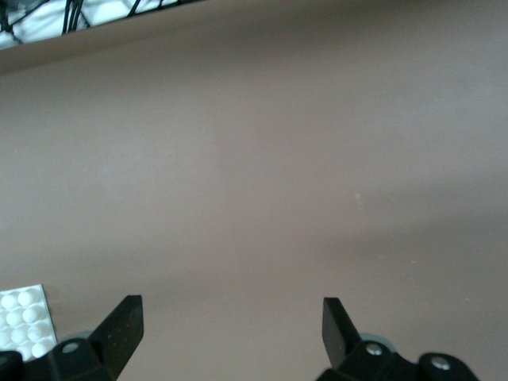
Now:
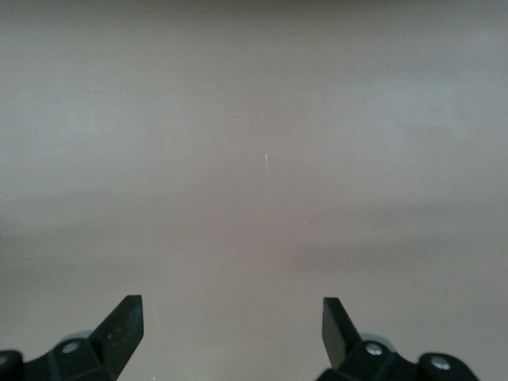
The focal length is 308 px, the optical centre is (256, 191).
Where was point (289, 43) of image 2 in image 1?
[368, 66]
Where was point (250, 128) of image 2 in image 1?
[337, 165]
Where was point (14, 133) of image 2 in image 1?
[101, 208]
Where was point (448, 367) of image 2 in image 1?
on the gripper
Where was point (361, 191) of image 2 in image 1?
[479, 218]
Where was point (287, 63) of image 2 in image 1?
[369, 88]
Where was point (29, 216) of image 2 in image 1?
[123, 287]
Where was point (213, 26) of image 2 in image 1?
[283, 65]
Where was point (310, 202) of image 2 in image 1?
[418, 238]
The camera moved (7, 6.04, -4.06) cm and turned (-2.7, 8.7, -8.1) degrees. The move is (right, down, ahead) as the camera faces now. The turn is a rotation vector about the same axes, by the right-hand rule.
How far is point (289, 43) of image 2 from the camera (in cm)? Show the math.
Same point in image 1: (368, 66)
Lens distortion: small
With the camera's turn undone = (368, 66) rotated by (2.7, -8.7, 8.1) degrees = (336, 69)
Disparity in x = 336 - 289 = 47 px
Pixels from centre = 336 - 256 = 80 px
Depth = (focal length * move right - pixels from centre * move ahead) / disparity = (308 * 7 - 80 * (-4.06)) / 47 = (2156 - (-324.8)) / 47 = 2480.8 / 47 = 52.8 cm
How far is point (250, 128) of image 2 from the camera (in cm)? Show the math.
Same point in image 1: (337, 165)
Lens distortion: small
With the camera's turn undone = (337, 165) rotated by (2.7, -8.7, 8.1) degrees = (293, 159)
Disparity in x = 293 - 250 = 43 px
Pixels from centre = 293 - 256 = 37 px
Depth = (focal length * move right - pixels from centre * move ahead) / disparity = (308 * 7 - 37 * (-4.06)) / 43 = (2156 - (-150.22)) / 43 = 2306.22 / 43 = 53.6 cm
